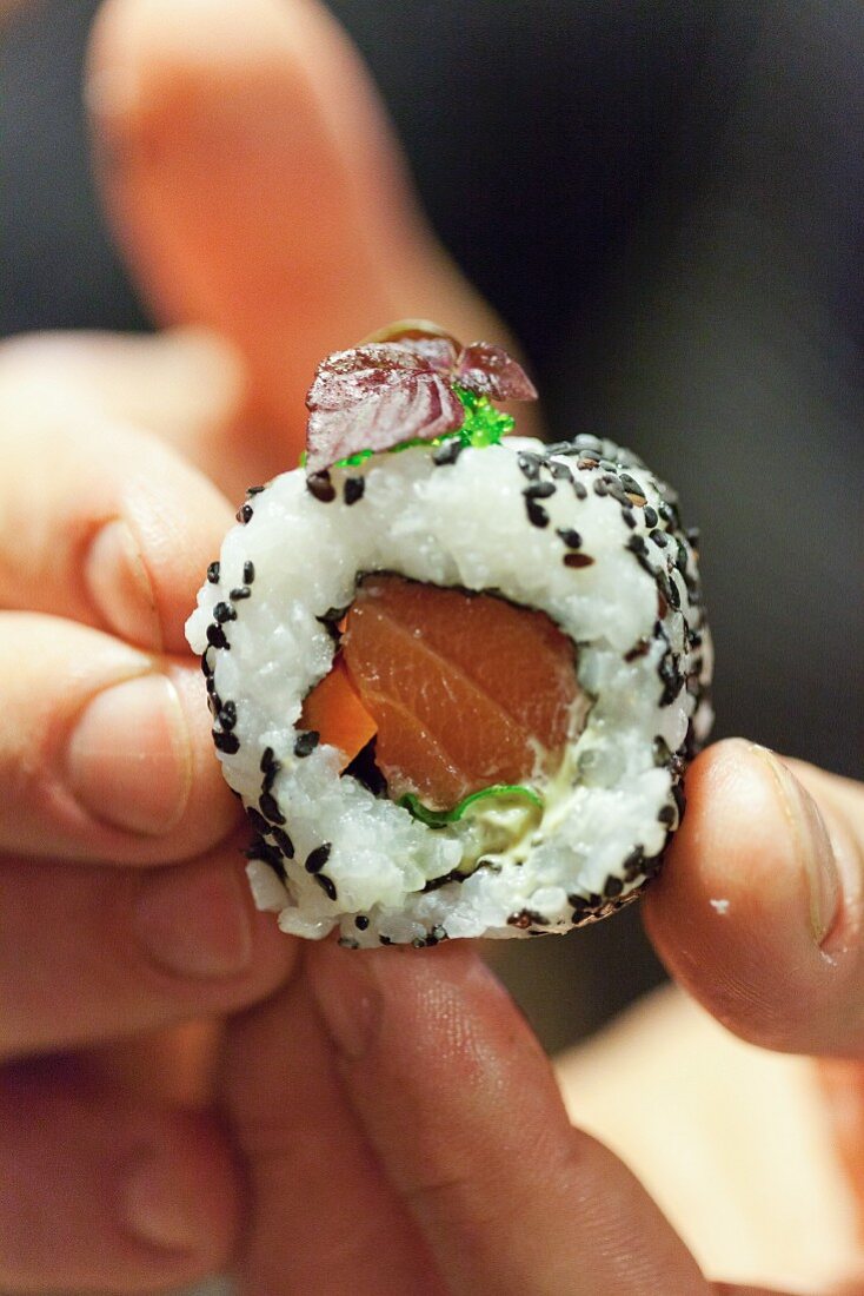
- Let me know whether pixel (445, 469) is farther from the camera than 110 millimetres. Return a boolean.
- True
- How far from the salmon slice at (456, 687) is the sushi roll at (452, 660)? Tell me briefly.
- Straight line: 2 millimetres.
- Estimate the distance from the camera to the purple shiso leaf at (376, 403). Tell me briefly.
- 140 millimetres.
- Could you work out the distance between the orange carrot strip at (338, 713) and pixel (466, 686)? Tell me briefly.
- Estimated: 11 millimetres.
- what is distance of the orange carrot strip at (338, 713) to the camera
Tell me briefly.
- Depth: 147 millimetres.
